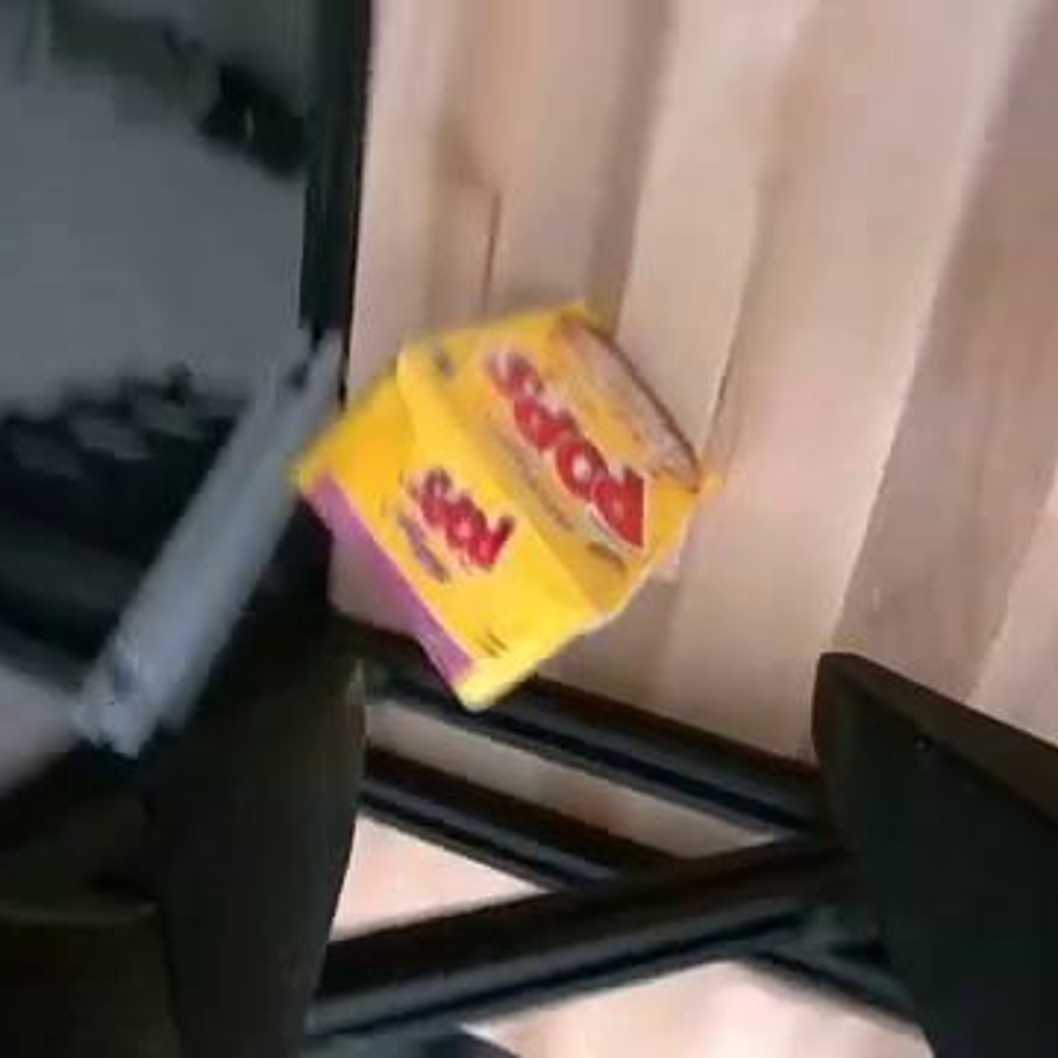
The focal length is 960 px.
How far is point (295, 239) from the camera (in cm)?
33.6
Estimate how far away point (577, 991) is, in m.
0.24
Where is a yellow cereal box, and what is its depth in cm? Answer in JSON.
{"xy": [506, 480], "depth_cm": 20.7}
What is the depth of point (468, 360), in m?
0.23
